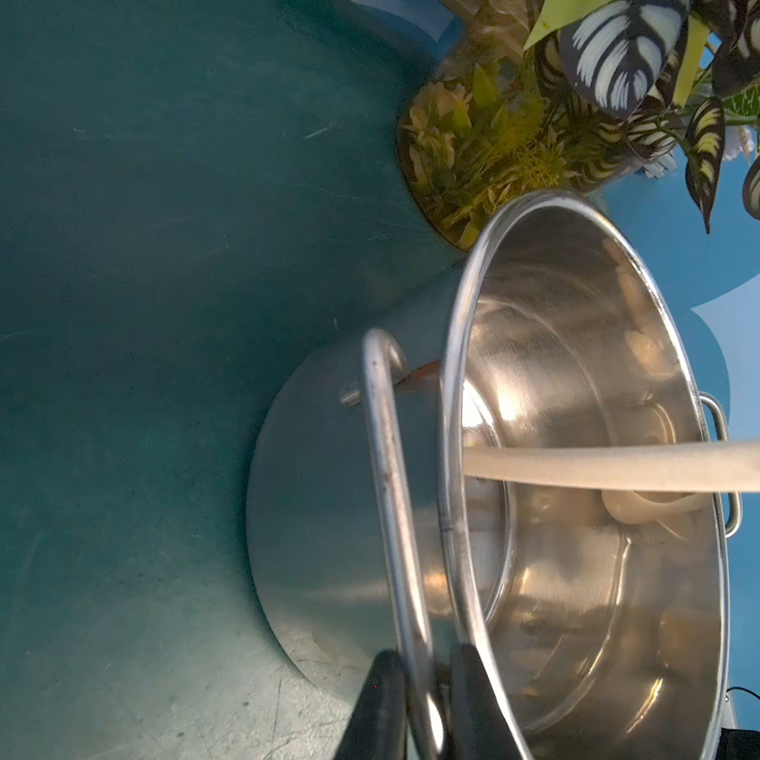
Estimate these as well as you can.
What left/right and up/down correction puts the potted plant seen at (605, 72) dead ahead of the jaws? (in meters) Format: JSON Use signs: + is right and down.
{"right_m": 0.083, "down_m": -0.127}
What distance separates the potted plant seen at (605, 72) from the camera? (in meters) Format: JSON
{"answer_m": 0.203}
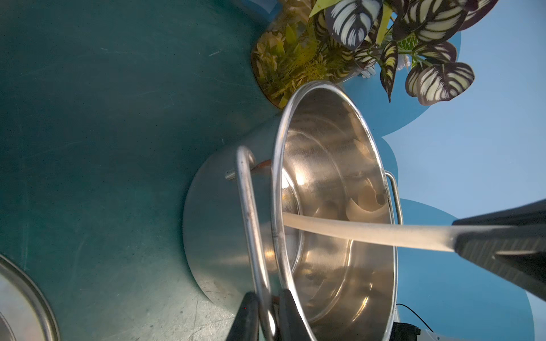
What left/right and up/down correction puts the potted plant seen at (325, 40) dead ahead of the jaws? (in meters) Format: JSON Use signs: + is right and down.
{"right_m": 0.082, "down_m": -0.132}
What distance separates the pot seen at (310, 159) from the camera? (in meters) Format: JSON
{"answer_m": 0.307}
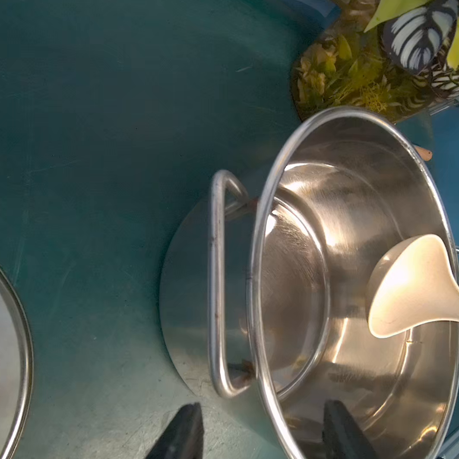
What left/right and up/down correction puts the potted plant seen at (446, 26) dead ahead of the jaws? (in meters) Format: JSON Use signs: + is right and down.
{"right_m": 0.139, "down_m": -0.120}
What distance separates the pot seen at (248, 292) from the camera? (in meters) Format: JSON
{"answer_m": 0.143}
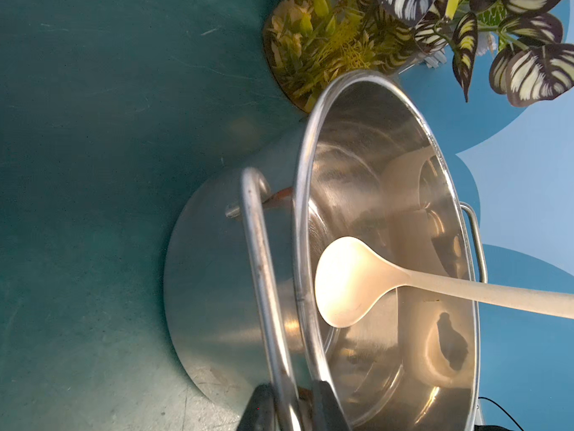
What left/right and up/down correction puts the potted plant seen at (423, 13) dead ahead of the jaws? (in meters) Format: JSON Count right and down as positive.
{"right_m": 0.088, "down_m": -0.118}
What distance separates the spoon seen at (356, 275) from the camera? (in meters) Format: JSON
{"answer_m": 0.278}
